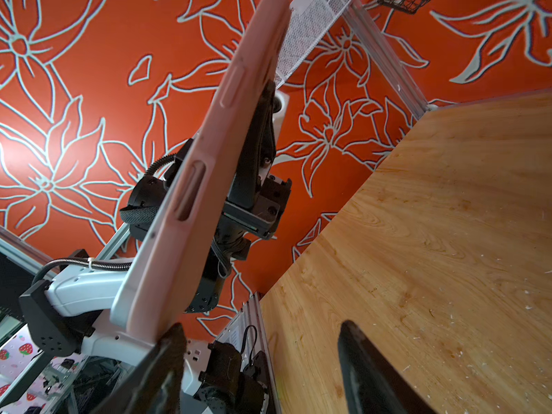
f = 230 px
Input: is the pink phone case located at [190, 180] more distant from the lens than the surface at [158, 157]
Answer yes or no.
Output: no
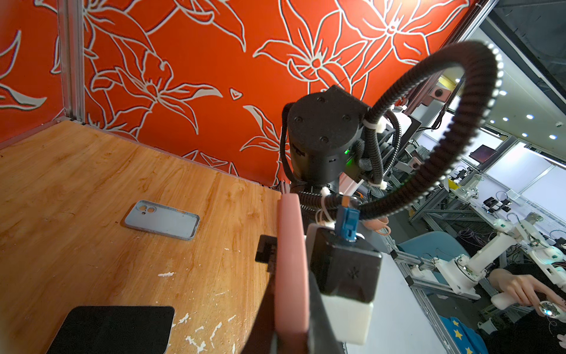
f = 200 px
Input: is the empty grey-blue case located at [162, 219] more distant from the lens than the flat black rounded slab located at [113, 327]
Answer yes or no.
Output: yes
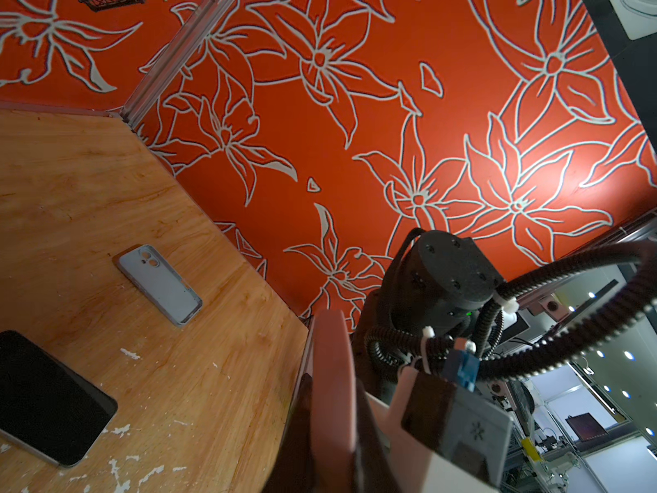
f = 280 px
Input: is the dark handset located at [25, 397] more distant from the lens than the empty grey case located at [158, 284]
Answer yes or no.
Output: no
